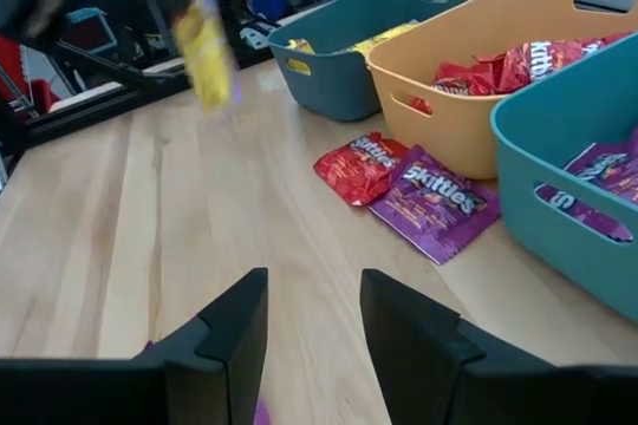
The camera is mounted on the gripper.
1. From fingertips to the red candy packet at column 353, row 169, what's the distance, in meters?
0.232
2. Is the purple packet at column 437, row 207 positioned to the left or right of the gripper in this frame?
right
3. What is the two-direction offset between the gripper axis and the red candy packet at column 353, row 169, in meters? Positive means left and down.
-0.050, 0.023
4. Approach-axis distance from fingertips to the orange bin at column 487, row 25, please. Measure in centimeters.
31.0
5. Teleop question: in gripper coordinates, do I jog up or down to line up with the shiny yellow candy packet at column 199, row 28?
up
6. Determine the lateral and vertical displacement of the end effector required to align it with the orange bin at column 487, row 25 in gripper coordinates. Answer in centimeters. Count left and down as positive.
-18.5, -9.7
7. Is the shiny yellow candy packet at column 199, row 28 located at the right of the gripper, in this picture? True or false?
false
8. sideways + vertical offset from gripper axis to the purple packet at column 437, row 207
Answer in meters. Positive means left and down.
-0.098, 0.033
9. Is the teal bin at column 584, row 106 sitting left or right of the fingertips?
right
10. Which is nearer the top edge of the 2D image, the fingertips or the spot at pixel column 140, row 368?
the fingertips
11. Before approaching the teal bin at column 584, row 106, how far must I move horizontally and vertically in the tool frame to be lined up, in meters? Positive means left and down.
-0.185, -0.034
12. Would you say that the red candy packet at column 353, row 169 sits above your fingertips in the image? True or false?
true
